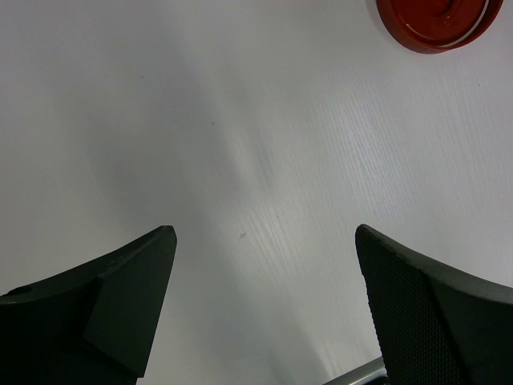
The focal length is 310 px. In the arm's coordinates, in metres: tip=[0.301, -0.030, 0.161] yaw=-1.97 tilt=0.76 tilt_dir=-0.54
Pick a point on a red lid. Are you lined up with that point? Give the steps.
Red lid: pixel (437, 19)
Spot straight below the gripper: (244, 195)
Error right in the picture: about 0.180 m
Error up in the picture: about 0.160 m
Picture right, in the arm's axes = (cos(yaw), sin(yaw)) = (cos(-1.97), sin(-1.97)) = (-0.389, -0.921)
Picture up, in the arm's axes = (-sin(yaw), cos(yaw)) = (0.921, -0.389)
Move = error right * picture right + error up * picture up = 0.180 * (-0.389, -0.921) + 0.160 * (0.921, -0.389) = (0.077, -0.228) m
New position = tip + move = (0.301, -0.030) + (0.077, -0.228) = (0.378, -0.258) m
Length of the move = sqrt(0.077^2 + (-0.228)^2) = 0.241 m
Lined up (within 0.02 m)? 0.241 >= 0.02, so no
